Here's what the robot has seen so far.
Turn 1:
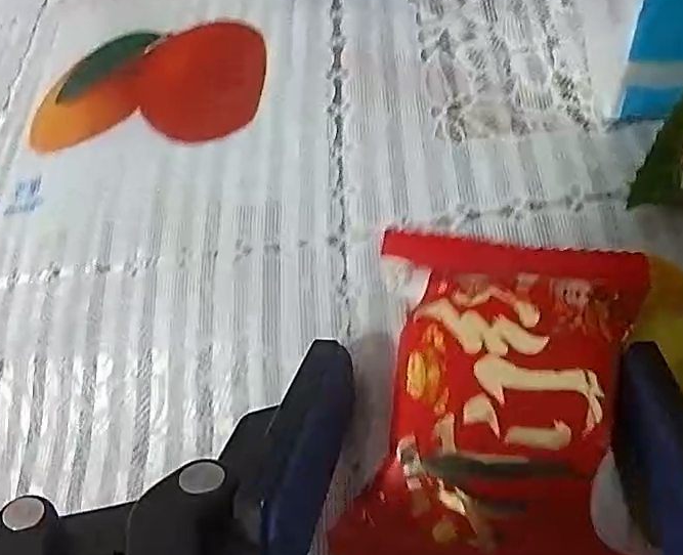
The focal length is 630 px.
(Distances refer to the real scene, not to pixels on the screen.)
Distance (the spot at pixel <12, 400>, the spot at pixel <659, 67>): 17.4 centimeters
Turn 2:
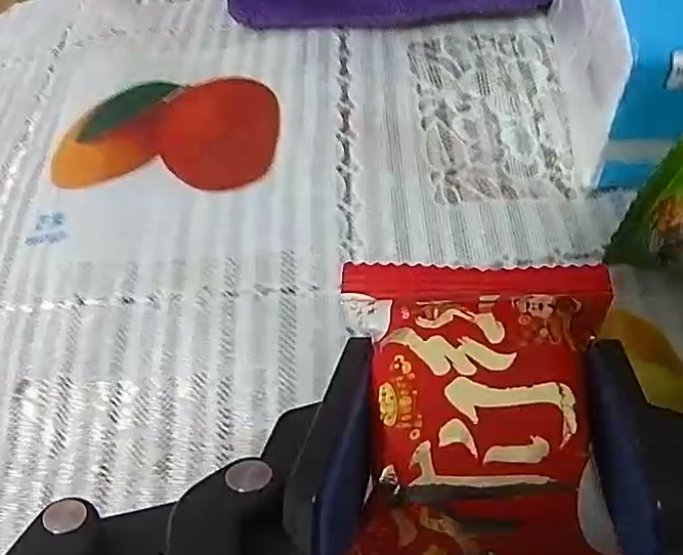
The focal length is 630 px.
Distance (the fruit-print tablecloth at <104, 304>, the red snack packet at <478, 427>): 11.6 centimeters
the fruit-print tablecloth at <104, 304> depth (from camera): 16.8 centimeters
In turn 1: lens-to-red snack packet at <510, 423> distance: 9.5 centimeters
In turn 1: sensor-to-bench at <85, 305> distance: 15.0 centimeters
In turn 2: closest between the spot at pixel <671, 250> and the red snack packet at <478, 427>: The red snack packet at <478, 427>
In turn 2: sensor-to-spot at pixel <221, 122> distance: 19.9 centimeters
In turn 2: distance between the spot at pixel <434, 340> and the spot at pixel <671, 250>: 7.6 centimeters
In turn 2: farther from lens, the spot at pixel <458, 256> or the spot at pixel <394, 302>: The spot at pixel <458, 256>
